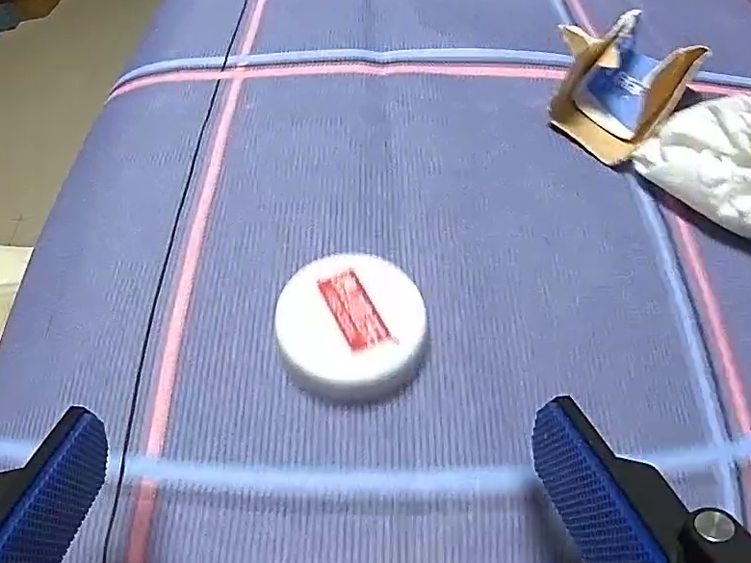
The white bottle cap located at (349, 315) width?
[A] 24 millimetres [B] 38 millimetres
B

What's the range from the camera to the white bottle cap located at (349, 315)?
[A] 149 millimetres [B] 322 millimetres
A

